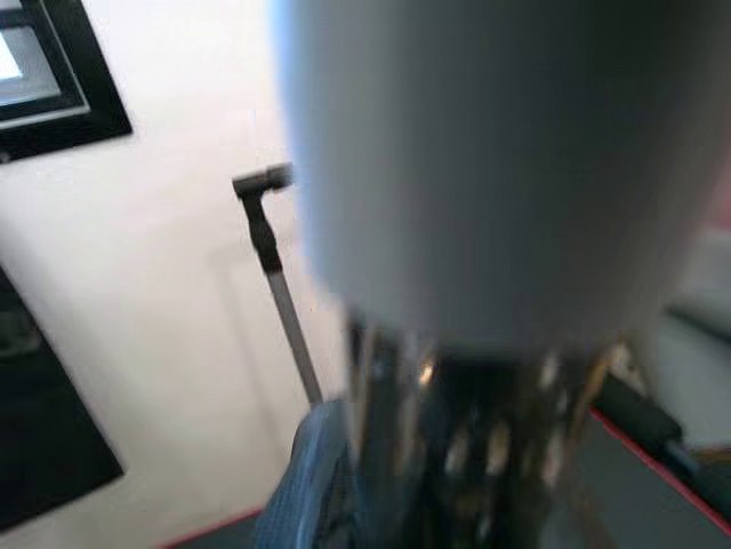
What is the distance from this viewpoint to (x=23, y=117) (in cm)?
52.6

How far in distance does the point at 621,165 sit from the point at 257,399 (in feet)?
2.833

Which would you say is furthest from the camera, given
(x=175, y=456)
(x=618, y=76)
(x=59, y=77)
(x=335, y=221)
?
(x=175, y=456)

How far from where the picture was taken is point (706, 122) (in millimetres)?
61

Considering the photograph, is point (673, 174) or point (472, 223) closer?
point (472, 223)

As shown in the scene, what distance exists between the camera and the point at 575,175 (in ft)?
0.164

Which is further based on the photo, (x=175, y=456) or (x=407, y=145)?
(x=175, y=456)

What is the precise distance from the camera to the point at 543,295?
0.056m

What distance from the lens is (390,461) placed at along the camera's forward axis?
0.057m

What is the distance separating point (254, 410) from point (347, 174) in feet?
2.817

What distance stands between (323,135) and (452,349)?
0.107 feet

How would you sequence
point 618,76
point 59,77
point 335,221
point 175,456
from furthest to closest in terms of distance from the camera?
point 175,456
point 59,77
point 335,221
point 618,76

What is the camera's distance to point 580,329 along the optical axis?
6.4 centimetres

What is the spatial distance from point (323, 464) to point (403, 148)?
0.140ft

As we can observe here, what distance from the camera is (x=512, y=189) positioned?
5.1cm

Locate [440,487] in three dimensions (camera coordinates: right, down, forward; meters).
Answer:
(0.009, 0.027, 0.056)

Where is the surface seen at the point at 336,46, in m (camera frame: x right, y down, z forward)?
(-0.004, -0.027, 0.055)

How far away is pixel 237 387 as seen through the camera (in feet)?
2.693

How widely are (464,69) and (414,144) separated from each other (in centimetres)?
1.0

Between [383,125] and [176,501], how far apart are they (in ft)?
3.246

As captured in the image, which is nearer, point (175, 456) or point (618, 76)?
point (618, 76)

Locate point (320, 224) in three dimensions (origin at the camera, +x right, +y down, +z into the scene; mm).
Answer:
(-7, -7, 68)

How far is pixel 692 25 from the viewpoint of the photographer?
0.063 meters
